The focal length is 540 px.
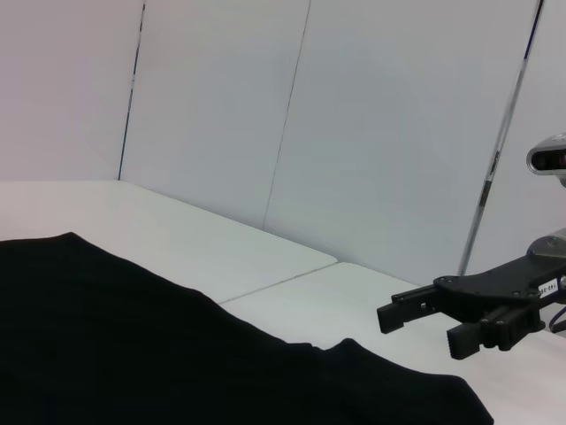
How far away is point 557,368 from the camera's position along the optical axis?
0.692 m

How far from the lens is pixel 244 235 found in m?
1.002

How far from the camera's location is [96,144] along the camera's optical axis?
1.153 m

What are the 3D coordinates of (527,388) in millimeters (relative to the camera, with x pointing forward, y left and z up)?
(617, -284, -196)

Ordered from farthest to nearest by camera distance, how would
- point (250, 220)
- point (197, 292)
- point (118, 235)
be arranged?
point (250, 220) → point (118, 235) → point (197, 292)

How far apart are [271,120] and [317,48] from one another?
0.524 ft

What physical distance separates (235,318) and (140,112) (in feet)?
2.399

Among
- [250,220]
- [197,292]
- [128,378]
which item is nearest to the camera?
[128,378]

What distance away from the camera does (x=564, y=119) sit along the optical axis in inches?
31.91

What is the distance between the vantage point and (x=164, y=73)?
3.801 ft

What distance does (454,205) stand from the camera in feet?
2.939

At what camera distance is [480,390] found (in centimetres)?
58.6

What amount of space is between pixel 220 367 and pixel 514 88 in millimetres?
634

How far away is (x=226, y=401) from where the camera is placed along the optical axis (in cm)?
45.2

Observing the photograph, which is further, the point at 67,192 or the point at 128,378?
the point at 67,192

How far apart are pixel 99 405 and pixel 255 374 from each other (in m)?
0.143

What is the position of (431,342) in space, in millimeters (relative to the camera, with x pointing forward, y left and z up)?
(692, -197, -162)

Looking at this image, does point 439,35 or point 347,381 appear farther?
point 439,35

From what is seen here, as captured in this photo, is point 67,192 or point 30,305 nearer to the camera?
point 30,305

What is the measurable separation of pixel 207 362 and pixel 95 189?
696mm

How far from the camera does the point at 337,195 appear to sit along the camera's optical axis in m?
0.995

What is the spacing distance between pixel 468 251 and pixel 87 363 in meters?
0.642

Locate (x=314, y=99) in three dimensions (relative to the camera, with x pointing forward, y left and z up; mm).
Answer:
(1003, -70, 216)
